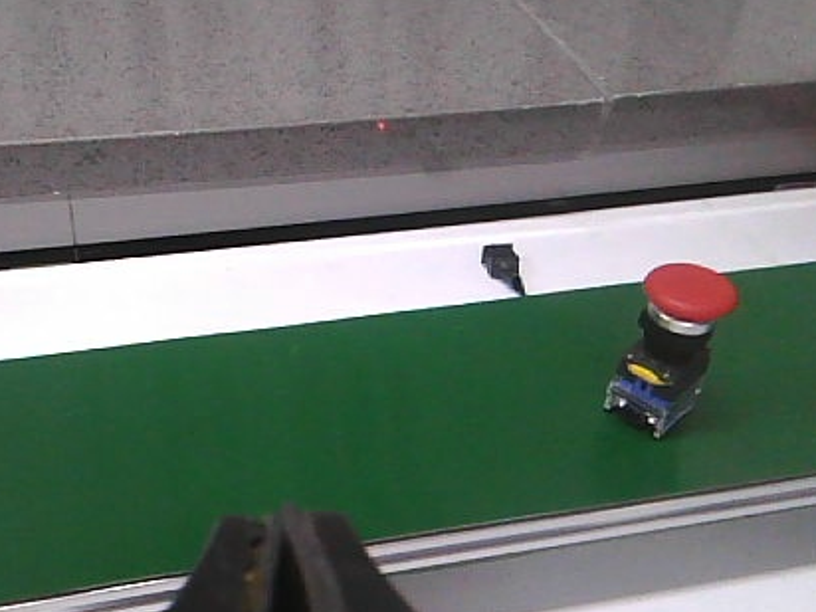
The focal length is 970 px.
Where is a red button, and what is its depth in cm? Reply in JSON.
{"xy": [690, 292], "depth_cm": 42.6}
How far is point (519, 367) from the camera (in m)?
0.492
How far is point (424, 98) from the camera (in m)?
0.658
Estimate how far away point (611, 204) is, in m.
0.739
